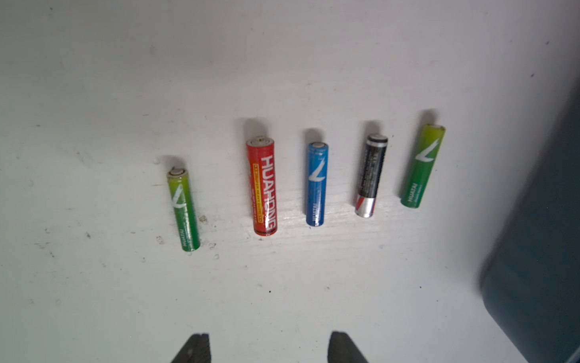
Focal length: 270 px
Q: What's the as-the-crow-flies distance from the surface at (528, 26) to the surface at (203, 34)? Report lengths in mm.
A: Approximately 149 mm
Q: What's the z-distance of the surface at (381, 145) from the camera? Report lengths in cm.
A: Approximately 13.6 cm
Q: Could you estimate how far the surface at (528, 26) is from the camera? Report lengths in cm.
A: Approximately 13.5 cm
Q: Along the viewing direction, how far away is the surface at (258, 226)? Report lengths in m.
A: Approximately 0.140 m
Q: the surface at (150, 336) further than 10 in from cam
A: No
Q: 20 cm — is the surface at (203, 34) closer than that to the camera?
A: Yes
